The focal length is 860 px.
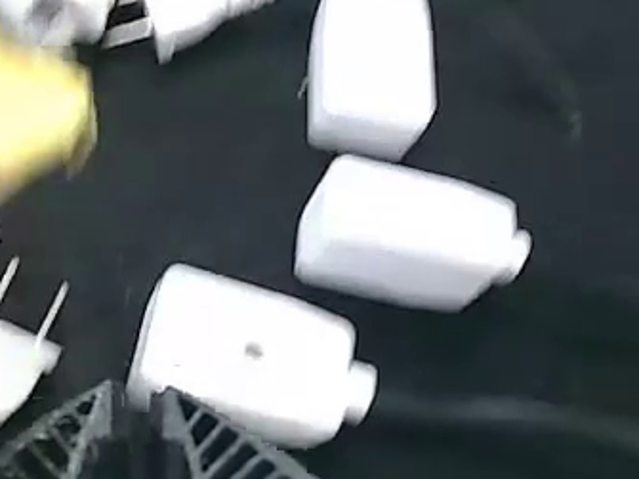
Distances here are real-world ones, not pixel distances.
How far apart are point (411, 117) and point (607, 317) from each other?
0.257ft

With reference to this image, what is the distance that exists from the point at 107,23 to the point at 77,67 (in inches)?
0.60

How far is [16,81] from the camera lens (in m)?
0.107

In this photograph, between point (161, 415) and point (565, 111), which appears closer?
point (161, 415)

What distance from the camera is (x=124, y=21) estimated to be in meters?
0.239

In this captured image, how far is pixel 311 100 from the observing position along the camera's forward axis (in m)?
0.246

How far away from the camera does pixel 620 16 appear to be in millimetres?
302

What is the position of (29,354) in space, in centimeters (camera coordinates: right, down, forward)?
(-6.8, 2.7, 19.5)

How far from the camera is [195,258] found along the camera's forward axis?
0.723ft

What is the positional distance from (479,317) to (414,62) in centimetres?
7.2

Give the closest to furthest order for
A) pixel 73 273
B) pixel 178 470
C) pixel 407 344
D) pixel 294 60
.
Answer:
pixel 178 470, pixel 73 273, pixel 407 344, pixel 294 60

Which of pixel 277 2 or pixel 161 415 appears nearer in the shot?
pixel 161 415

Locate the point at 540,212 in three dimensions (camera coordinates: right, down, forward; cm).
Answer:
(6.3, -0.7, 26.0)

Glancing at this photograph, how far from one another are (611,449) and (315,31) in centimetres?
14.0

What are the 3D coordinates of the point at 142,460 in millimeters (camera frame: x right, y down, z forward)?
(-24, 31, 116)

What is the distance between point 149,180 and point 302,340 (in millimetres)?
61

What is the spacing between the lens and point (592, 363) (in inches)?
9.61

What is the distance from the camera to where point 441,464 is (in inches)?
8.61

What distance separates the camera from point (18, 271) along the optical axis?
20.4cm

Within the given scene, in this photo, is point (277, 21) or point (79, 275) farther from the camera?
point (277, 21)

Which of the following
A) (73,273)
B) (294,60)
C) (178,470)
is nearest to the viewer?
(178,470)

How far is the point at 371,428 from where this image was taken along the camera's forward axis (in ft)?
0.711

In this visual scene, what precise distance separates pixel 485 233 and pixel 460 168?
0.044 meters
